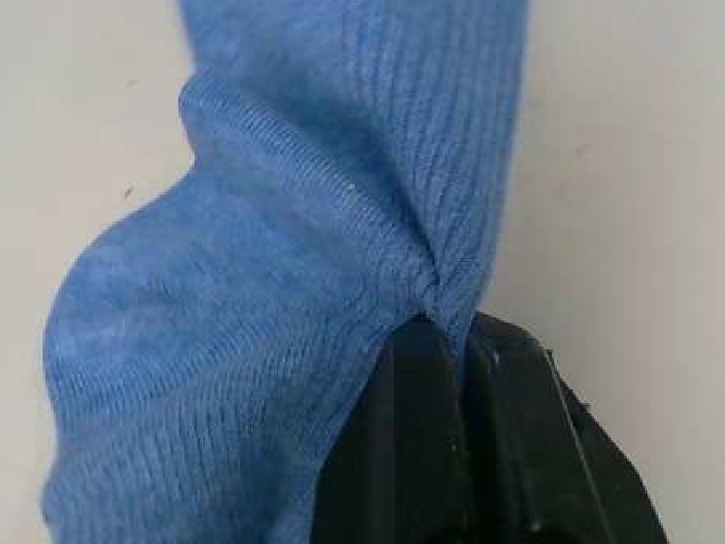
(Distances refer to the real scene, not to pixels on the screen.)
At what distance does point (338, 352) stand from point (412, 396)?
24 mm

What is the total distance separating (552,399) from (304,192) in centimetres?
4.9

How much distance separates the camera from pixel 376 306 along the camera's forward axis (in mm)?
92

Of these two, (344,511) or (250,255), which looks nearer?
(344,511)

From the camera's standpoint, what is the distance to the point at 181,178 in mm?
121

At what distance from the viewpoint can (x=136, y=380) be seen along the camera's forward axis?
0.099m

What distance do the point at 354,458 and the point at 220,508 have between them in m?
0.025

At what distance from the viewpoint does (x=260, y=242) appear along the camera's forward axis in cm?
10.6

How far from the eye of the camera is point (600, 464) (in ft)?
0.210

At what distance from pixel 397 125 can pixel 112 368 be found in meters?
0.059

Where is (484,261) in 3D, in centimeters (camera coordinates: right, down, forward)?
(1.8, -0.2, 9.2)

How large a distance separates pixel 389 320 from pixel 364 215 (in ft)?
0.052

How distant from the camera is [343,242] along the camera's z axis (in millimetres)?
94

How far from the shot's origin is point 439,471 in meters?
0.061

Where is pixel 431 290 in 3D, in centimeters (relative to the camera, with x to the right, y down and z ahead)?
(1.0, 0.3, 8.7)

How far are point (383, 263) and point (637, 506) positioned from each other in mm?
46

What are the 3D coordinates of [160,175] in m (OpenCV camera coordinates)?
(-0.040, -0.019, 0.127)

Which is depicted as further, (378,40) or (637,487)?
(378,40)

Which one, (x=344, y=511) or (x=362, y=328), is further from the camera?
(x=362, y=328)

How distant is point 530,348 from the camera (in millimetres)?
76

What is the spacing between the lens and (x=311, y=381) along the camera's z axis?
9.1 cm
